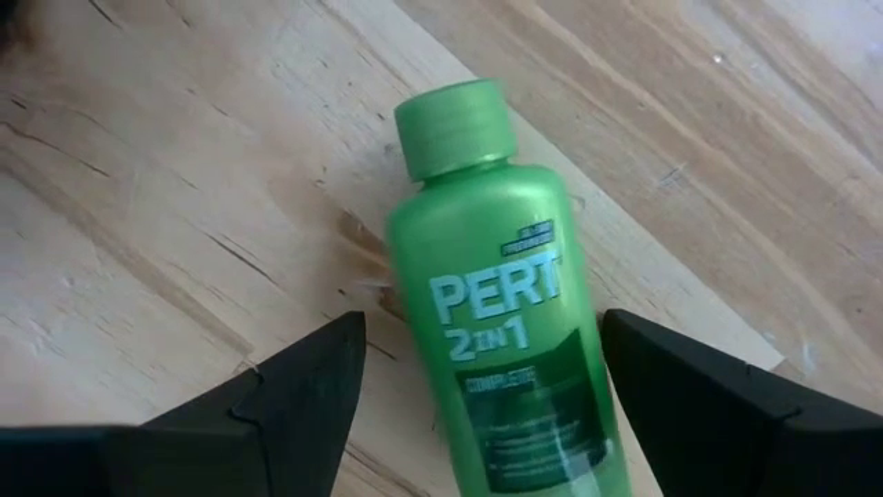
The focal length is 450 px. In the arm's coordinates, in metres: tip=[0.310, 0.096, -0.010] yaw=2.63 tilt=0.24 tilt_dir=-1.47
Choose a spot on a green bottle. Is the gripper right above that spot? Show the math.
Green bottle: pixel (490, 332)
Where the gripper would land: (493, 325)
Error right in the image ≈ 0.000 m
Error up in the image ≈ 0.007 m
Image right, in the arm's axes = (cos(yaw), sin(yaw)) = (cos(2.63), sin(2.63)) = (-0.872, 0.490)
Image up, in the arm's axes = (-sin(yaw), cos(yaw)) = (-0.490, -0.872)
Move = error right × image right + error up × image up = 0.000 × (-0.872, 0.490) + 0.007 × (-0.490, -0.872) = (-0.003, -0.006) m
New position = tip + move = (0.310, 0.096) + (-0.003, -0.006) = (0.307, 0.090) m
Distance to move = √((-0.003)² + (-0.006)²) = 0.007 m
Lined up (within 0.02 m)? 0.007 < 0.02, so yes
